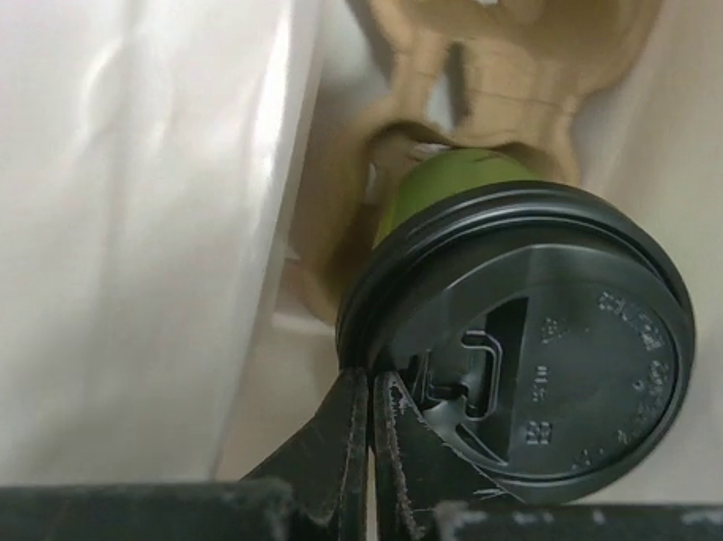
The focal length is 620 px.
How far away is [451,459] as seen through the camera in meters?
0.088

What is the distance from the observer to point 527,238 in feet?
0.450

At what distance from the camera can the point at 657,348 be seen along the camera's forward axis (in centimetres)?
14.6

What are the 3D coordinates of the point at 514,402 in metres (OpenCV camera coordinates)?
(0.037, 0.032, 0.147)

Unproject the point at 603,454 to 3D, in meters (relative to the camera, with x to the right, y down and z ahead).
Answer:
(0.063, 0.048, 0.156)

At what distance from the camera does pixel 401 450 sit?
91 mm

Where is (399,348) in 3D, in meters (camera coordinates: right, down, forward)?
(0.008, 0.017, 0.137)

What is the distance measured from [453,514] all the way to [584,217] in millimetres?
120

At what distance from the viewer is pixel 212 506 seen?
0.033 meters

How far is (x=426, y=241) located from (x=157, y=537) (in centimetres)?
11.6

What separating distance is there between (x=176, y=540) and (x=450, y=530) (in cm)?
1.4

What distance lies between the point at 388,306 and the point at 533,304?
0.108ft

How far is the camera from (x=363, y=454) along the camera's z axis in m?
0.093

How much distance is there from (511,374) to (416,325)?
0.028 meters

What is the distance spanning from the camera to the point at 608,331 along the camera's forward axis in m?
0.144

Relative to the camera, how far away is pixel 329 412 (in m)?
0.111

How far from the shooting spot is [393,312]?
0.140 meters

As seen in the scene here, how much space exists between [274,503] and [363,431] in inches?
2.70
